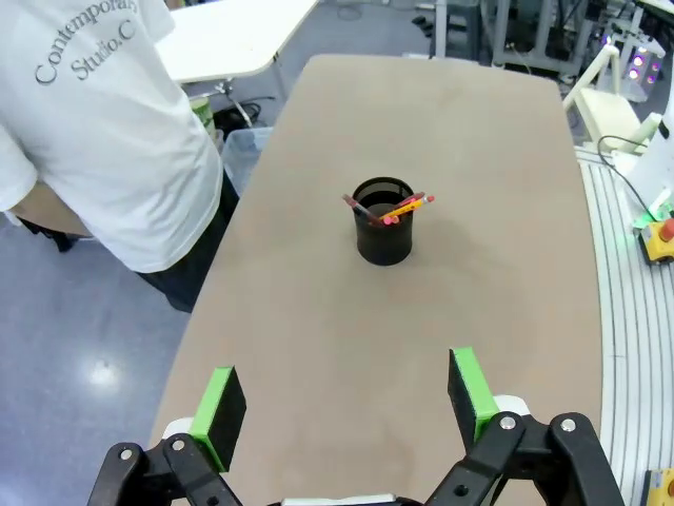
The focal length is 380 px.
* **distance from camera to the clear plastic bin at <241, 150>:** 1.941 m.
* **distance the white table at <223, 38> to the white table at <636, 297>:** 1.279 m.
